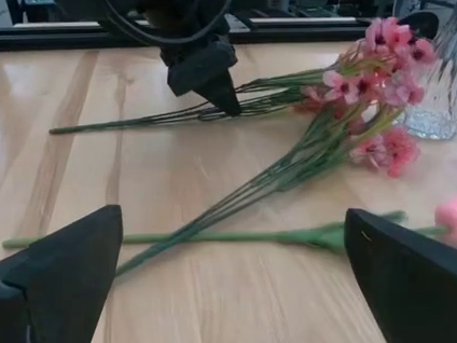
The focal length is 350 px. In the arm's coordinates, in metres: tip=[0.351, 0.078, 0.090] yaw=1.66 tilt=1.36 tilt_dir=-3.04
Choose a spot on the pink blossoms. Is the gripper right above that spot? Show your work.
Pink blossoms: at (379, 82)
Spot straight below the gripper: below the picture
Error right in the picture ≈ 0.134 m
Error up in the picture ≈ 0.192 m
Picture right, in the arm's axes = (cos(yaw), sin(yaw)) = (cos(1.66), sin(1.66)) = (-0.089, 0.996)
Picture up, in the arm's axes = (-sin(yaw), cos(yaw)) = (-0.996, -0.089)
Move = error right * picture right + error up * picture up = 0.134 * (-0.089, 0.996) + 0.192 * (-0.996, -0.089) = (-0.203, 0.116) m
Target = tip + move = (0.351, 0.078) + (-0.203, 0.116) = (0.148, 0.194) m
Length of the move = sqrt((-0.203)^2 + 0.116^2) = 0.234 m
Lined up (within 0.02 m)? 0.234 >= 0.02, so no
